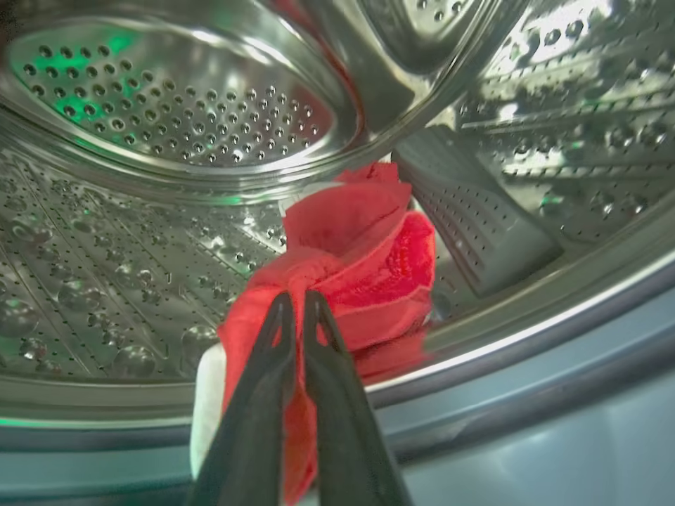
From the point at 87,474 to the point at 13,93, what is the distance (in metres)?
0.299

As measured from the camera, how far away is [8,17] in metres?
0.210

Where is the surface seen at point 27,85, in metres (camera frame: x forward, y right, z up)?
(0.247, -0.247, 0.136)

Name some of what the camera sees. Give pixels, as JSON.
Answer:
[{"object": "perforated steel drum", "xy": [172, 119]}, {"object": "red garment", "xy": [362, 239]}]

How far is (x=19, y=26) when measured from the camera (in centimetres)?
21.7

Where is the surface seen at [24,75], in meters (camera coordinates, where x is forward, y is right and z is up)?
(0.242, -0.245, 0.142)

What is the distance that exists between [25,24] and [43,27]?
0.011m

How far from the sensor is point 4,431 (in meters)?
0.124

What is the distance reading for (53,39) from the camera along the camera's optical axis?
0.762ft

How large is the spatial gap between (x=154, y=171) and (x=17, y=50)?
0.132 m

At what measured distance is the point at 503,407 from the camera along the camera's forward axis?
12.5 centimetres

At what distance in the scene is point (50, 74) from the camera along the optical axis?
24.7 centimetres

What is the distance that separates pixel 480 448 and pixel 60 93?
370 millimetres

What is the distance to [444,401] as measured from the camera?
130 mm

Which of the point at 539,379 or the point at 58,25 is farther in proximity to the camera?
the point at 58,25

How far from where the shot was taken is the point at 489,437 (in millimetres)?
121
